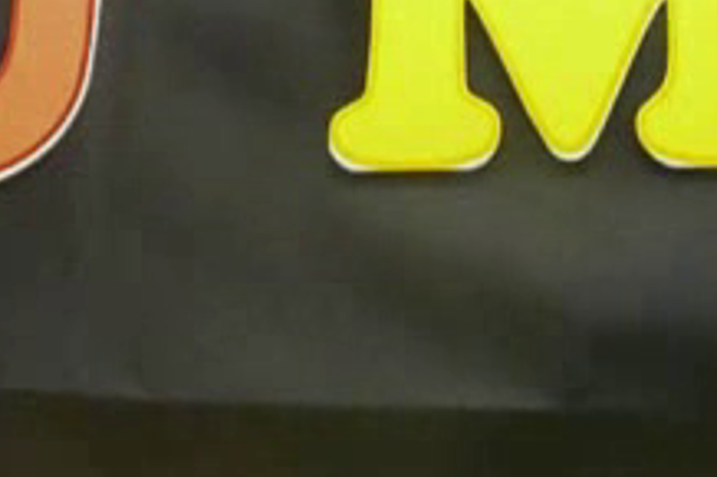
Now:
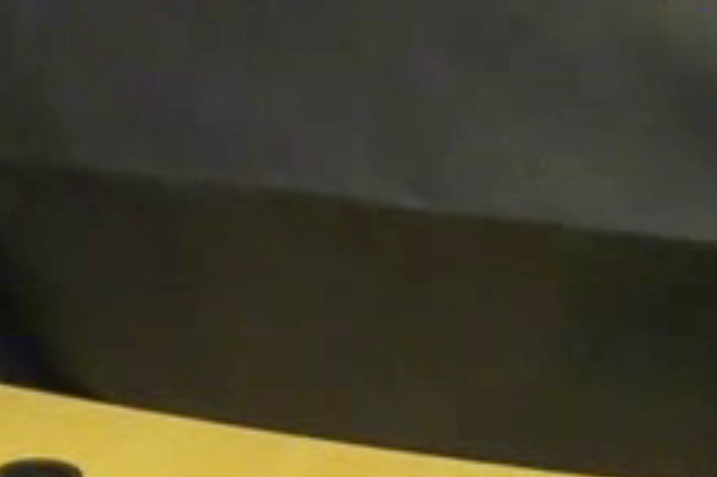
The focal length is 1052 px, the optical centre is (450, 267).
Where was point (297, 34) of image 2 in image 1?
[24, 246]
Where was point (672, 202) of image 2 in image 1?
[360, 371]
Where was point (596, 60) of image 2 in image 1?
[288, 251]
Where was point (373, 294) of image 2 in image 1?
[108, 473]
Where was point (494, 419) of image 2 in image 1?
out of view
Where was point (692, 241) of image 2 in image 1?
[383, 404]
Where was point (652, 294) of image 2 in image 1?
[355, 454]
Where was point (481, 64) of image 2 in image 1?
[179, 260]
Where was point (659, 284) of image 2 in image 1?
[359, 445]
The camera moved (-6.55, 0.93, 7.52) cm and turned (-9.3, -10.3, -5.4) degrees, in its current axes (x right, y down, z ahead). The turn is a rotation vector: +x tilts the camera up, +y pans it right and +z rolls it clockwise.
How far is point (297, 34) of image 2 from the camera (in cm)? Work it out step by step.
In image 1: (24, 246)
Lens distortion: too large to triangulate
Depth by eye ≈ 61.5 cm
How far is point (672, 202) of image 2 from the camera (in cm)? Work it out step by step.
In image 1: (360, 371)
Lens distortion: too large to triangulate
Depth by eye ≈ 59.4 cm
